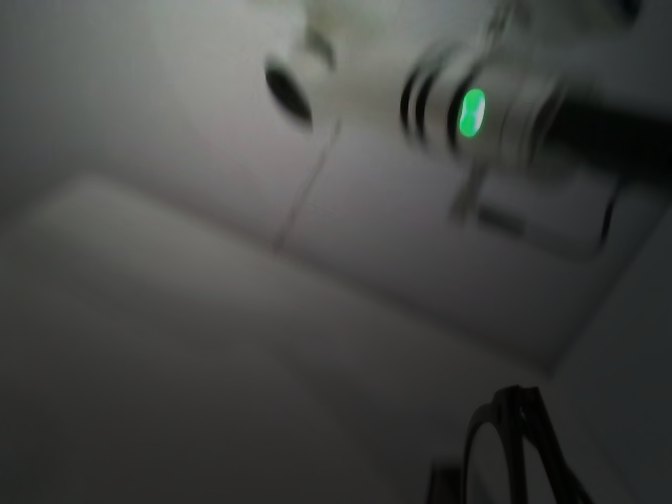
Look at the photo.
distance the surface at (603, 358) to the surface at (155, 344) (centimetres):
48.6
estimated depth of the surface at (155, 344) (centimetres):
46.1
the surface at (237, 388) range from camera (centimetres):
45.9
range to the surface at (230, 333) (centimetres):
52.5
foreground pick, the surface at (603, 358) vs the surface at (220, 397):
surface at (220, 397)
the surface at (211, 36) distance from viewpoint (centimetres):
63.2
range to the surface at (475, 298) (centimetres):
73.9
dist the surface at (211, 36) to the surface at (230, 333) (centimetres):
30.3
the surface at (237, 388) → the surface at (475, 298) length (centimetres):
36.6
